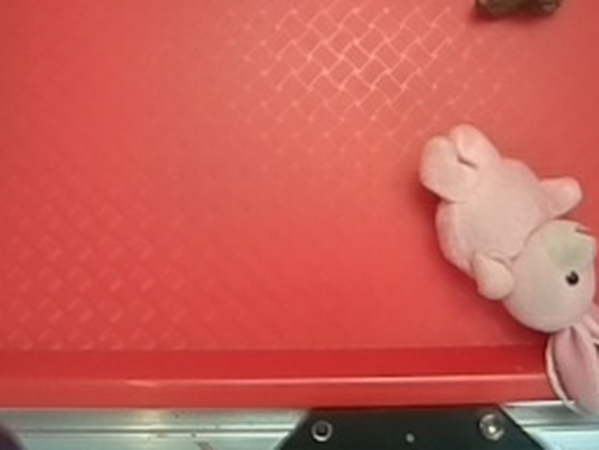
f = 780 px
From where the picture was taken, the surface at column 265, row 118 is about 28.9 centimeters away.
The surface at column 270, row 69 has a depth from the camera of 28.9 centimeters.
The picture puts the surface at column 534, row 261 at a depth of 25.7 centimeters.
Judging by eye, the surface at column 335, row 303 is 28.6 centimeters from the camera.
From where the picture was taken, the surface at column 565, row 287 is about 25.6 centimeters away.
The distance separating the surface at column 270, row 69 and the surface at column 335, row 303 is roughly 9.1 centimeters.
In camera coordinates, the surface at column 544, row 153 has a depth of 28.7 centimeters.
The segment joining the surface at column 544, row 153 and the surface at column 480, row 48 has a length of 4.7 centimeters.
